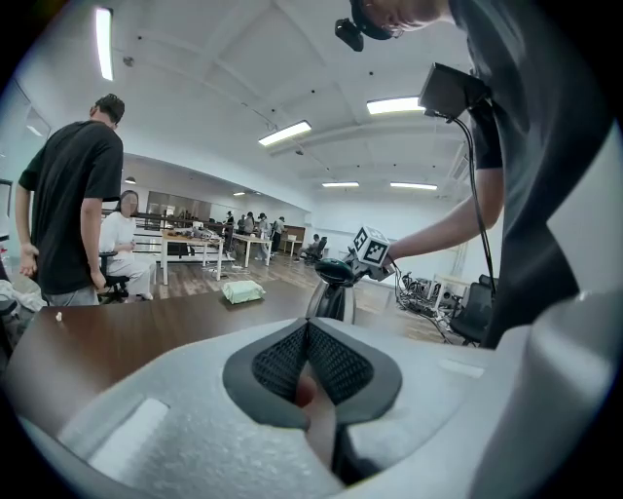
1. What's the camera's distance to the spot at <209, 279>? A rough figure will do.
Close to 2.39 m.
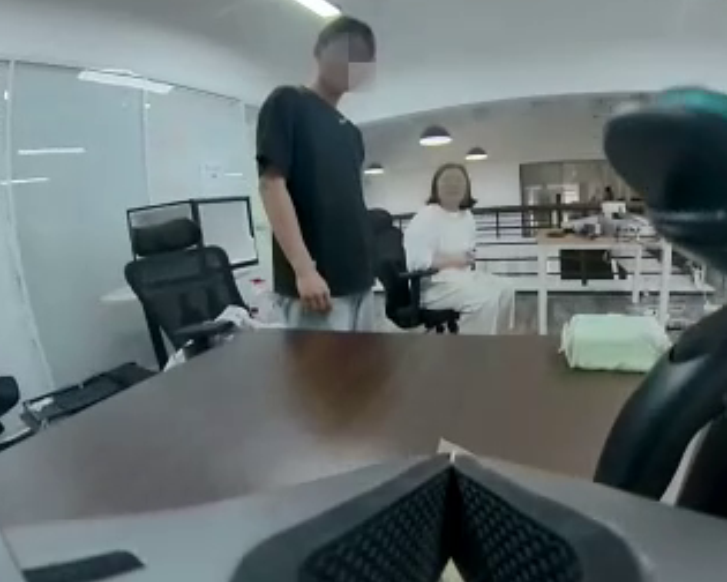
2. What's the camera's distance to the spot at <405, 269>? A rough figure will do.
Close to 2.17 m.
